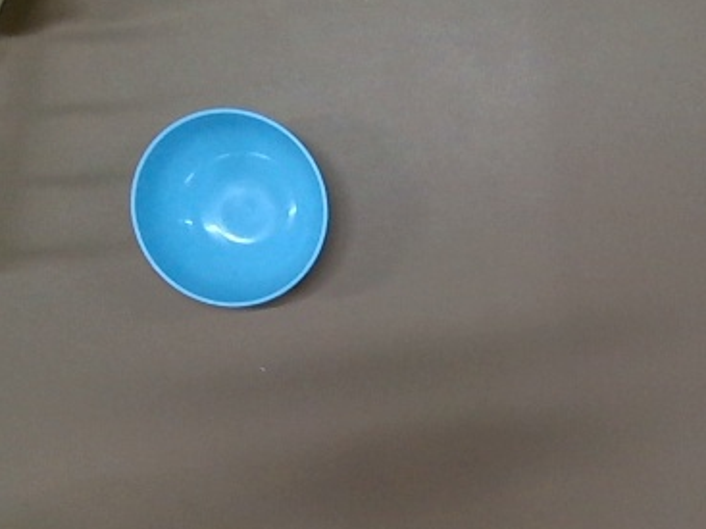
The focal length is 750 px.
Need depth of pixel (4, 177) from the camera. Answer in centimetres. Just the number.
Answer:
59.7
what depth is pixel (14, 79) at
Answer in centimetres. Just the number.
Answer:
58.9
Tell me if pixel (512, 481) is nearer to the camera than 35 cm.
Answer:
no
Give an estimate of the distance between pixel (14, 79) and pixel (512, 481). Answer in centimetres. Just the number.
Answer:
48.7
Calculate the distance from pixel (697, 97) to pixel (4, 177). Answer in centimetres. Just the number.
Answer:
52.4
how far between pixel (606, 33) and pixel (339, 489)
Answer in centimetres. Just the number.
Answer:
40.8
